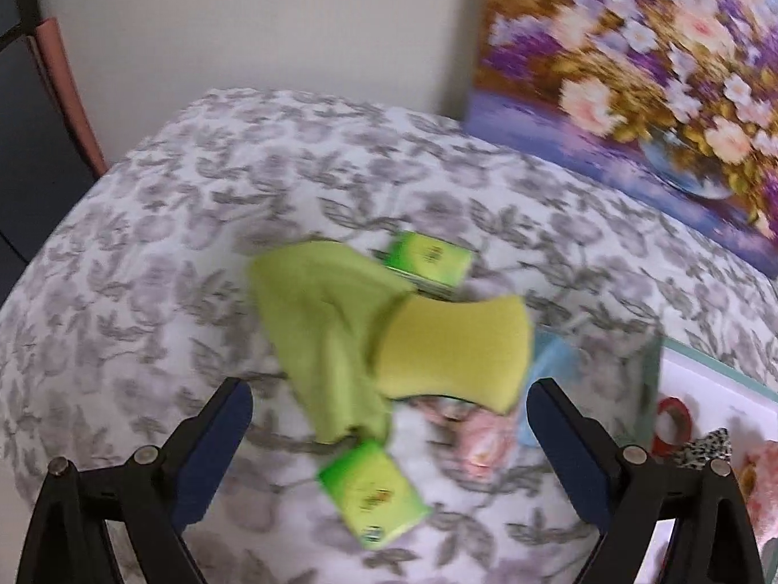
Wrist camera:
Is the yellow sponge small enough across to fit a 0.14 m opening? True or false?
true
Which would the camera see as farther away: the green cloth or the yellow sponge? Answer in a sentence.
The green cloth is deeper.
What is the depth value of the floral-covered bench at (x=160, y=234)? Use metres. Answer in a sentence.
The depth is 0.342 m.
